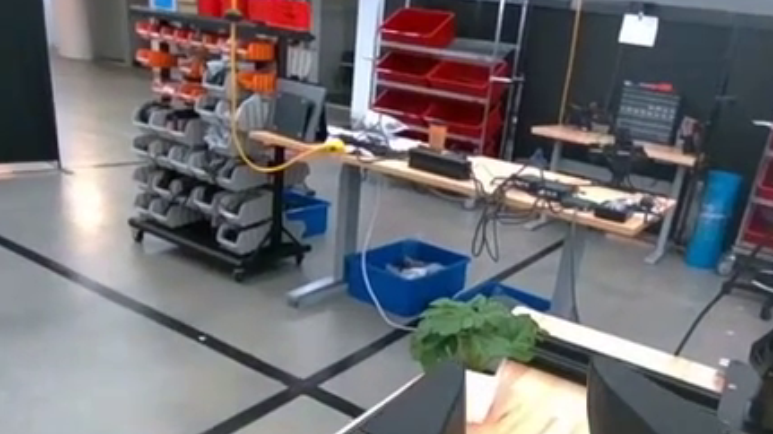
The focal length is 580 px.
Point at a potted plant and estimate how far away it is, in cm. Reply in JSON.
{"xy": [474, 334], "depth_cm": 59.5}
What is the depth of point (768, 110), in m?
3.905
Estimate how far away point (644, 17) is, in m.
4.348
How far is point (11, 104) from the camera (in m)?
3.829
